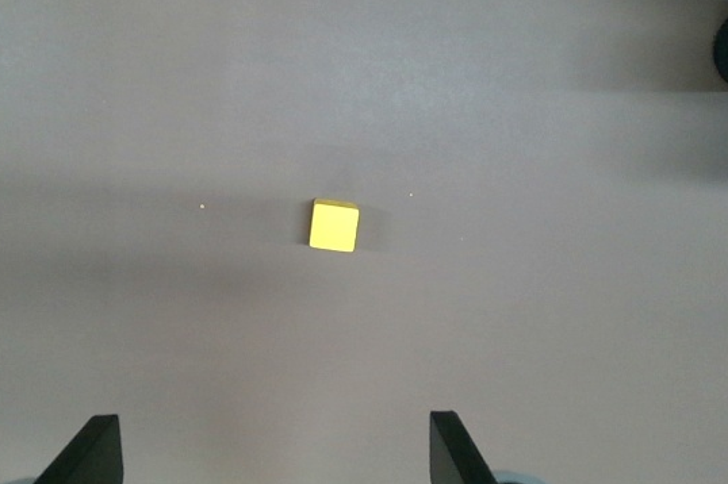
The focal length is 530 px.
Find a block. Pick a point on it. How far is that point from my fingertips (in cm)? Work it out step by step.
Where the fingertips would meet: pixel (276, 422), depth: about 16.4 cm
Block: pixel (333, 226), depth: about 56.9 cm
Ahead = object depth - fingertip depth = 56.9 - 16.4 = 40.5 cm
Right of the fingertips: about 3.6 cm
Down from the fingertips: about -6.6 cm
Distance = sqrt(ahead^2 + right^2 + down^2) = sqrt(40.5^2 + 3.6^2 + (-6.6)^2) = 41.2 cm
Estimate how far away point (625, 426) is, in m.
0.665
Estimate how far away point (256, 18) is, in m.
0.573
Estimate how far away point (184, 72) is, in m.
0.587
